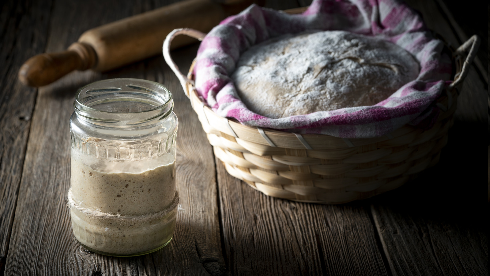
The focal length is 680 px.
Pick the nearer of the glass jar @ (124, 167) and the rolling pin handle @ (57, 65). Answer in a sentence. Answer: Comparing the glass jar @ (124, 167) and the rolling pin handle @ (57, 65), the smaller distance from the camera belongs to the glass jar.
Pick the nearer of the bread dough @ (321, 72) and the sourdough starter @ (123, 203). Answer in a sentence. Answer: Comparing the bread dough @ (321, 72) and the sourdough starter @ (123, 203), the smaller distance from the camera belongs to the sourdough starter.
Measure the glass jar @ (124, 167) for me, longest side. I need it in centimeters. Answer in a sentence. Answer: Taking its longest dimension, the glass jar @ (124, 167) measures about 14.2 centimeters.
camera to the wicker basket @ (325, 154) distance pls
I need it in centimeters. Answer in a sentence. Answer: The z-distance from the camera to the wicker basket @ (325, 154) is 59.6 centimeters.
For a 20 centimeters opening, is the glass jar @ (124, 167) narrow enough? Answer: yes
